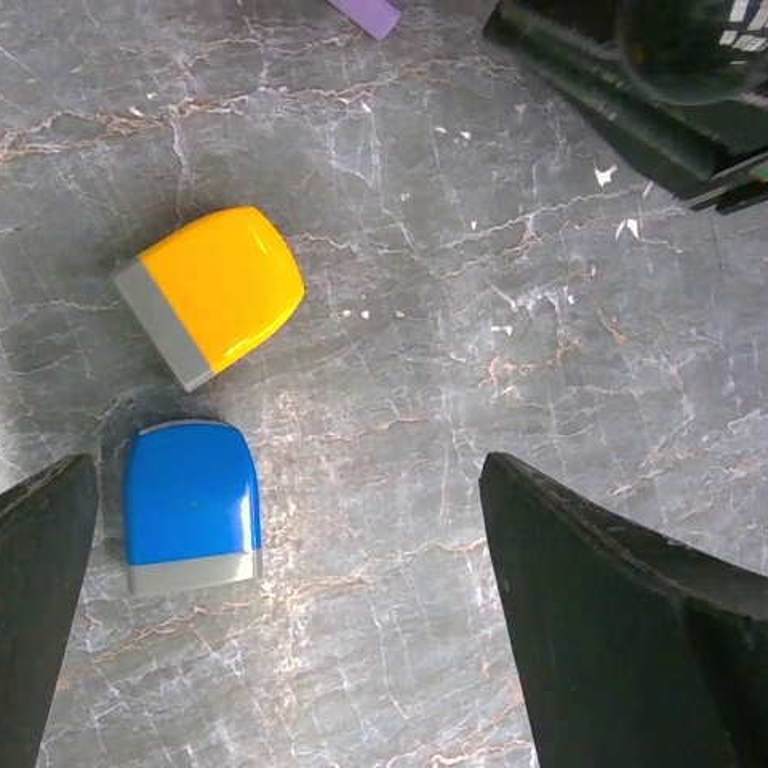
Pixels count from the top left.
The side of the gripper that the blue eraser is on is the left.
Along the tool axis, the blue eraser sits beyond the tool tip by 2.8 cm.
